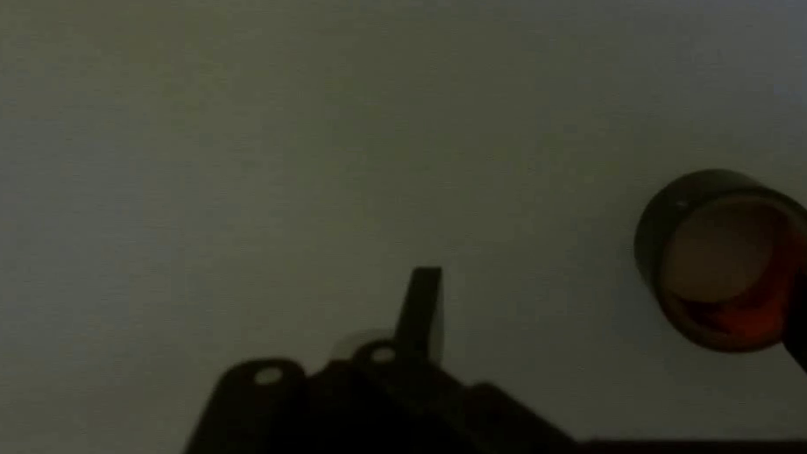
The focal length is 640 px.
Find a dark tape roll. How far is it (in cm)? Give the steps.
Pixel: (713, 199)
Edges: (675, 326), (772, 189)
Size in pixels = √((772 - 675)² + (326 - 189)²) = 168 px
Actual size ≈ 4.5 cm
Depth = focal length × actual size / size in pixels = 640 × 4.5 / 168 = 17.1 cm
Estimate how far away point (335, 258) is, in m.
0.21
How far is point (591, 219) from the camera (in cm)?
20.1
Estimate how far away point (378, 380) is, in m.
0.11
